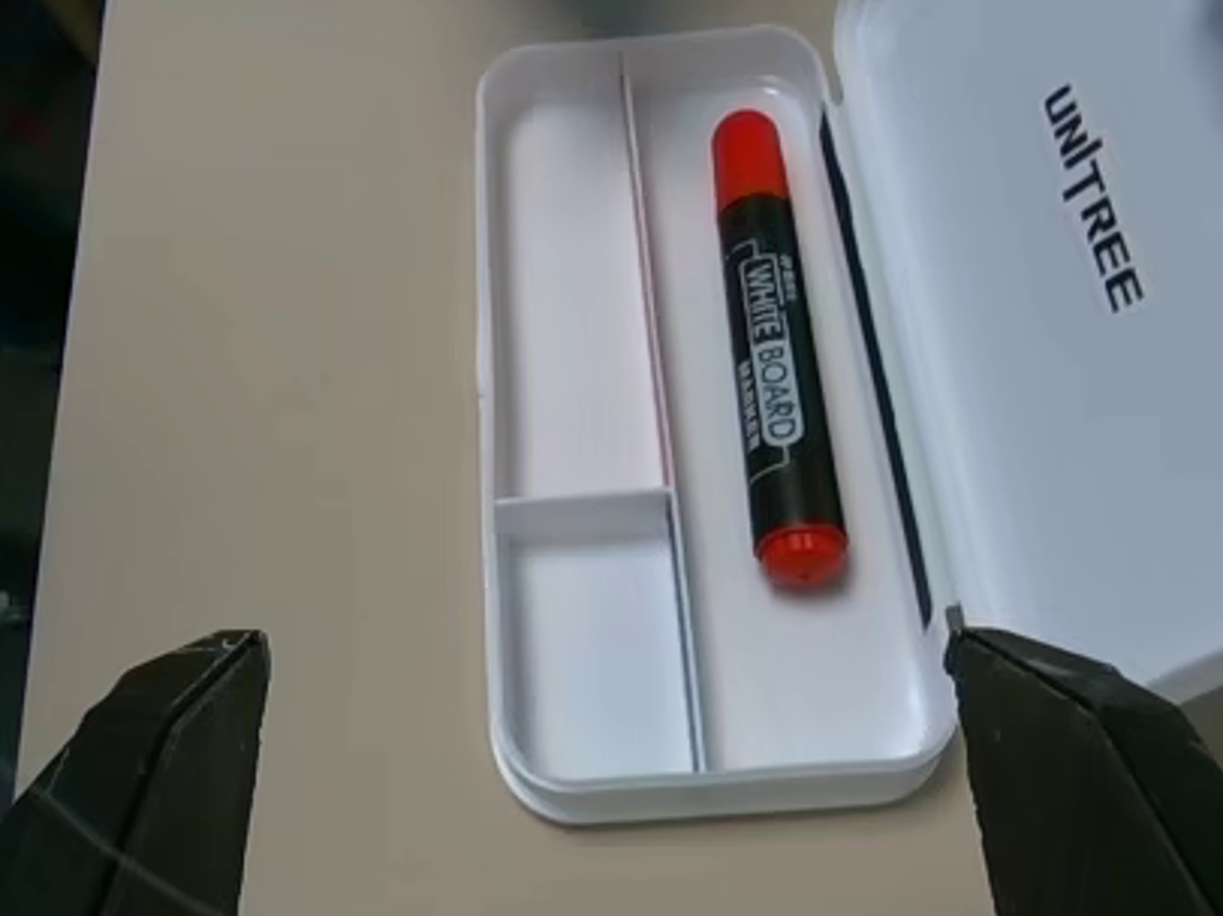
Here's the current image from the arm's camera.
### Not the length, the width: how wide is the red marker at pixel (x=778, y=378)? Tell me briefly.
About 1.5 cm.

